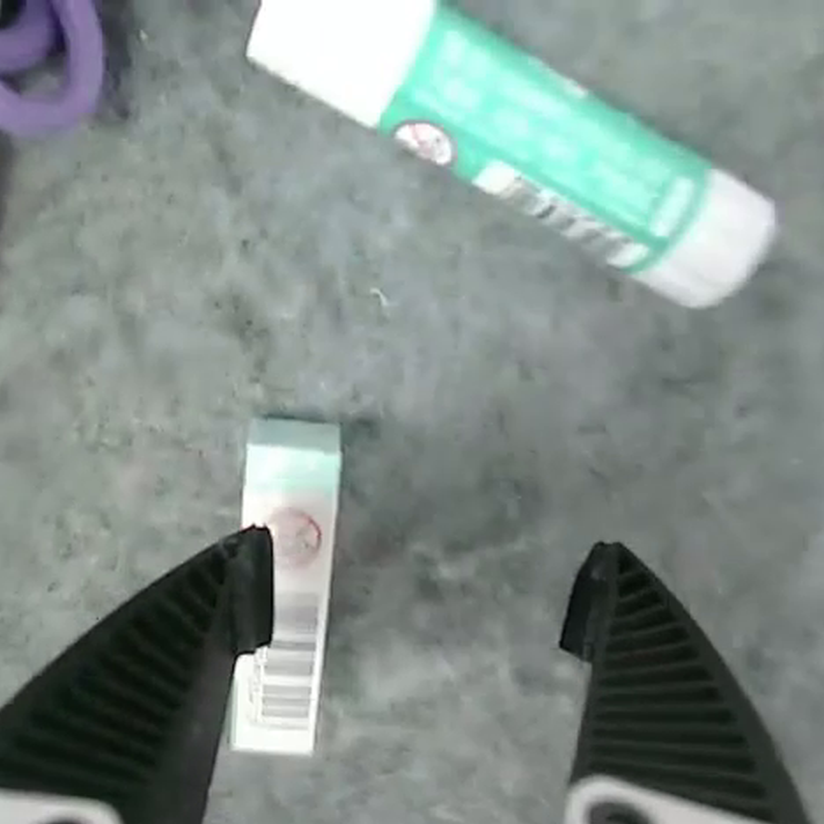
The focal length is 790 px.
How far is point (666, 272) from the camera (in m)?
0.127
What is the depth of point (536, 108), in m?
0.116
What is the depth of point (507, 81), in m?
0.115
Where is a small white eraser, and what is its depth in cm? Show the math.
Position in the image: (289, 581)
Edges: (270, 754), (296, 421)
Size in pixels = √((296 - 270)² + (754 - 421)²) = 334 px
Physical size ≈ 6.3 cm
Depth = focal length · physical size / size in pixels = 790 · 6.3 / 334 = 14.9 cm
